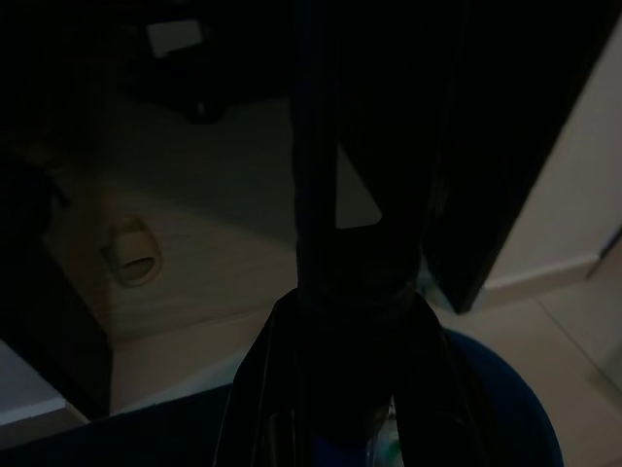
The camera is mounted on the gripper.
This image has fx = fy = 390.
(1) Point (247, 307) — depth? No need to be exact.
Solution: Its depth is about 86 centimetres.
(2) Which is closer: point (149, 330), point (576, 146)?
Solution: Point (576, 146) is in front.
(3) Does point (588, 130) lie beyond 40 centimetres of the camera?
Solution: yep
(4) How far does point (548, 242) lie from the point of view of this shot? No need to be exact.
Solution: Point (548, 242) sits about 78 centimetres away.
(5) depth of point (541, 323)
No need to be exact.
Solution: The camera is 83 centimetres from point (541, 323).
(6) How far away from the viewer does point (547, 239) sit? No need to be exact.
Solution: Depth: 77 centimetres.
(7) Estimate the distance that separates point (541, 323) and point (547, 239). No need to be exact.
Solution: About 19 centimetres, straight-line.
